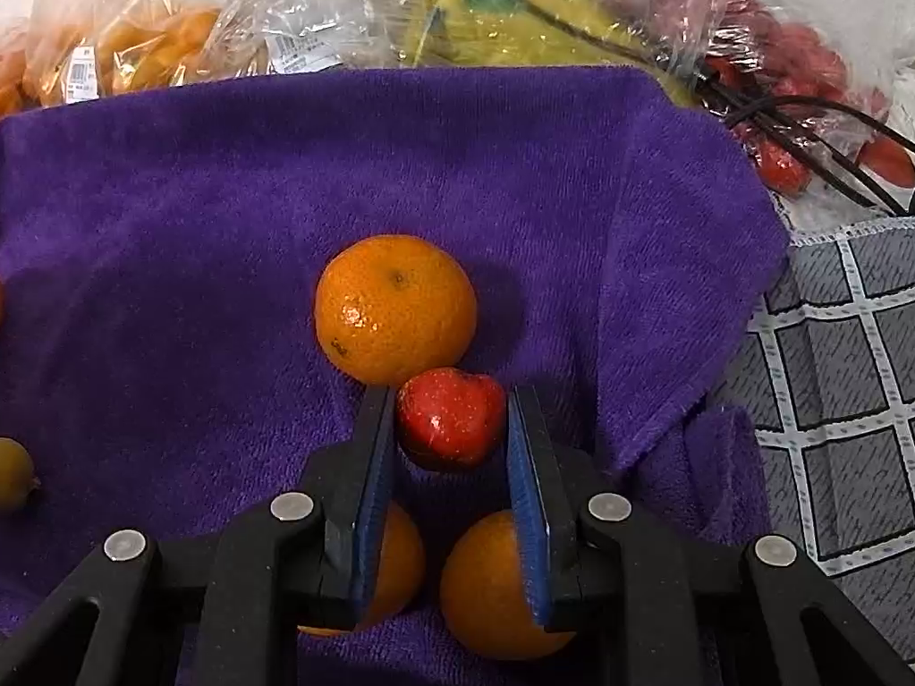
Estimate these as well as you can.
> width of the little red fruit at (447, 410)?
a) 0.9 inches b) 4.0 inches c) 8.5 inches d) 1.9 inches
a)
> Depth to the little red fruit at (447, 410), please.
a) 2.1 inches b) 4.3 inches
b)
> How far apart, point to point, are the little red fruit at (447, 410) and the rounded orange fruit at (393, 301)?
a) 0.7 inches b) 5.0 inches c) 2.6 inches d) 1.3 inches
d)
